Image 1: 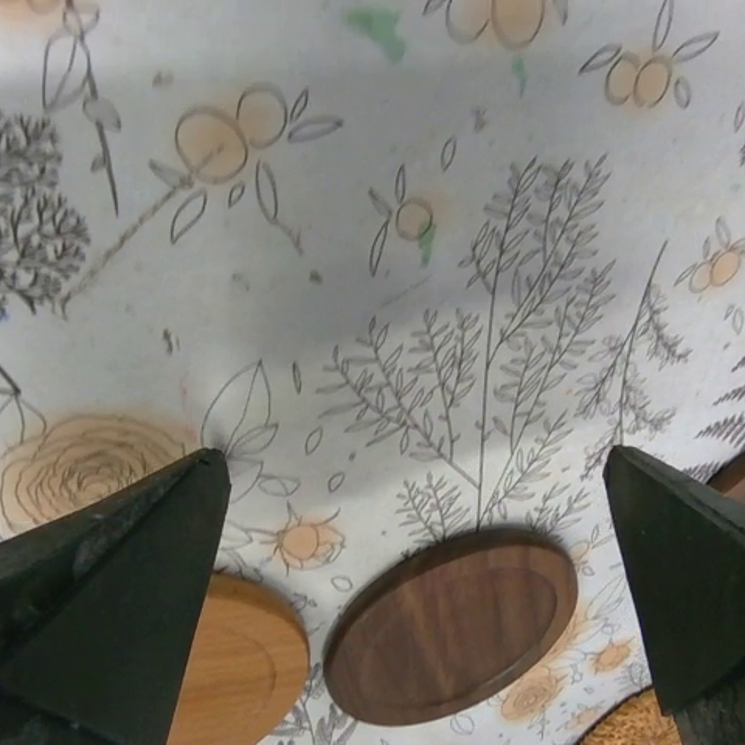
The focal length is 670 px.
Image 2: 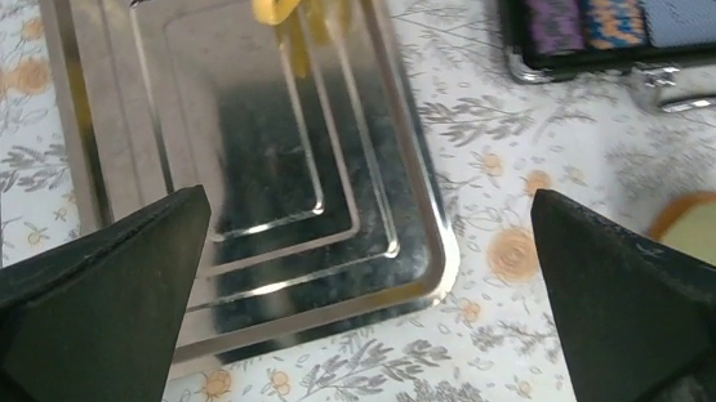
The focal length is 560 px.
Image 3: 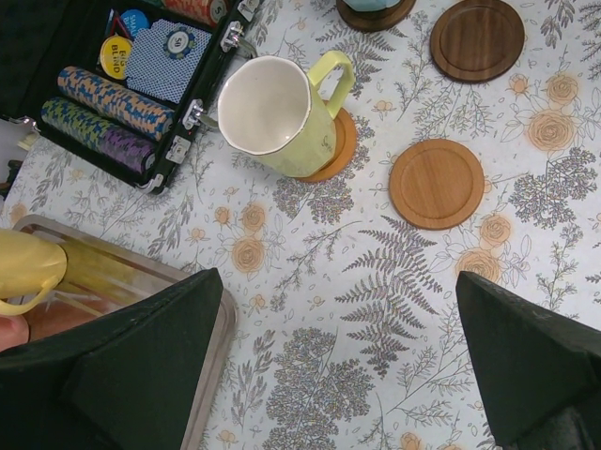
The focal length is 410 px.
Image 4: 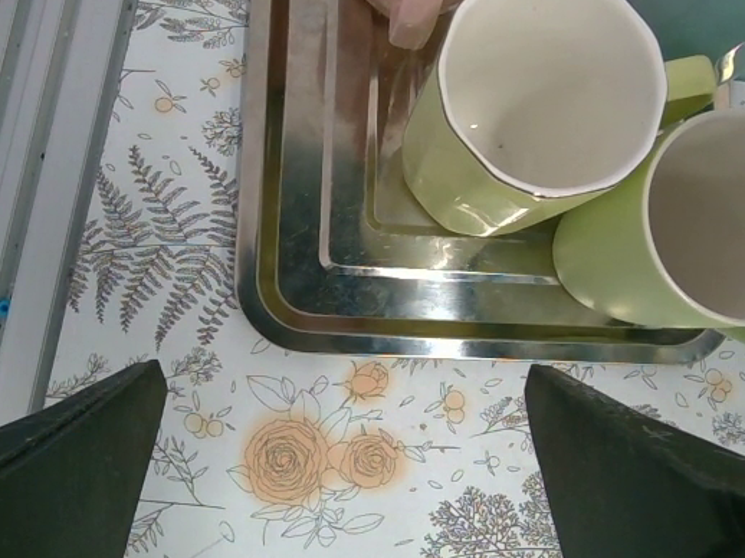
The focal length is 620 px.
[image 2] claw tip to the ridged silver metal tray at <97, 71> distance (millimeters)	354
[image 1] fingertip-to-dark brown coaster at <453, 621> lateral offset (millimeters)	right by 12
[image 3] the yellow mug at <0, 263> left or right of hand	left
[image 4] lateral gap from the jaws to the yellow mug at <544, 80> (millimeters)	right by 86
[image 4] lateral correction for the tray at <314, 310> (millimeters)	left by 16
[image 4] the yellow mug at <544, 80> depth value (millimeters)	269
